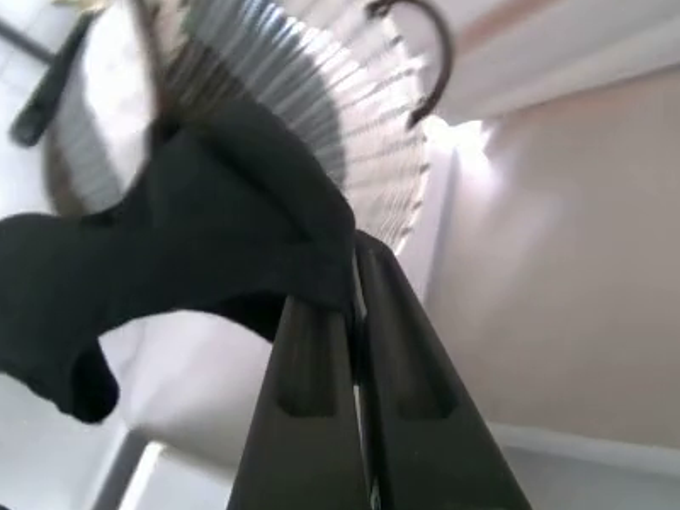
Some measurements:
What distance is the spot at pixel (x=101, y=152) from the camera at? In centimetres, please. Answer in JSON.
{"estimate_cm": 57.3}
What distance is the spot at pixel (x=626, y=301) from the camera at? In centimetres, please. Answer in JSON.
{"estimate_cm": 103.5}
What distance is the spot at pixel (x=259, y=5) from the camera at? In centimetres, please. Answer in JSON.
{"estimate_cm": 74.9}
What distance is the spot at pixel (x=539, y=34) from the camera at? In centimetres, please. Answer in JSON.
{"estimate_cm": 103.1}
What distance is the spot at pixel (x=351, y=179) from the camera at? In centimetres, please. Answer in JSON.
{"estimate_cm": 74.5}
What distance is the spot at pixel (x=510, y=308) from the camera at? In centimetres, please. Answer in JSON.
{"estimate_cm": 117.4}
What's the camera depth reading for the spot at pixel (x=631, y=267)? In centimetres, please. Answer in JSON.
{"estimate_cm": 105.9}
